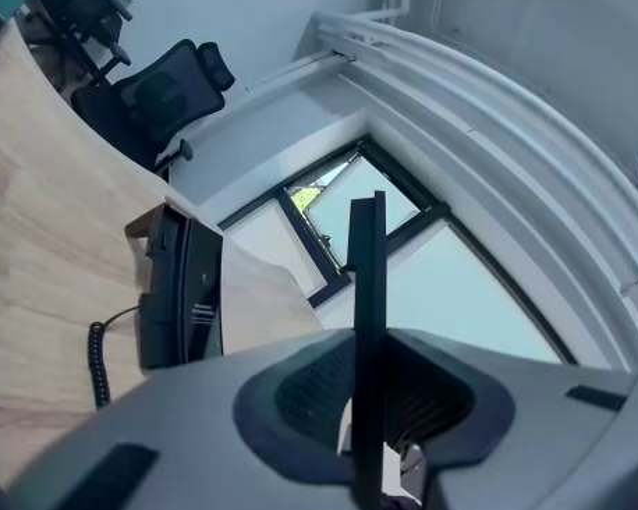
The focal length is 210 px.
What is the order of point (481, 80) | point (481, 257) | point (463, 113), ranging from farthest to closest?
point (481, 257) > point (463, 113) > point (481, 80)

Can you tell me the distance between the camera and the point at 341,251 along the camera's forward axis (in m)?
1.600

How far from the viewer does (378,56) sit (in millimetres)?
1034

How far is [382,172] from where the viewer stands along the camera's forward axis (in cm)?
138.2

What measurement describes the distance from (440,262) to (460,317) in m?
0.352

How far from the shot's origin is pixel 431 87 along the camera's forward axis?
2.807 feet

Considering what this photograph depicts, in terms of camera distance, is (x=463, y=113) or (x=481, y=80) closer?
(x=481, y=80)

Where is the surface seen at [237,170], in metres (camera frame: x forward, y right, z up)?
(1.372, -0.574, 0.558)

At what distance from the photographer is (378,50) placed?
39.87 inches

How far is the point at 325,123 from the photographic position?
1330 mm

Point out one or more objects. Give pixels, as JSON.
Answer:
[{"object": "handset", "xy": [166, 291]}, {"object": "coiled cord", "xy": [100, 362]}]

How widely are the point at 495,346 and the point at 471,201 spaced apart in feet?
2.872

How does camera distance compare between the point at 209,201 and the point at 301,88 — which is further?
the point at 301,88

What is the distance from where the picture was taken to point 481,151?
88.0 cm

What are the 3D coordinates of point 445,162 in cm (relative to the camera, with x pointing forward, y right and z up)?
(100.6, 72.4, 54.1)

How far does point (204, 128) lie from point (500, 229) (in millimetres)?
2156

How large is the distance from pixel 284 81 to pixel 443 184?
1483 millimetres

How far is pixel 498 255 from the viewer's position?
975 mm
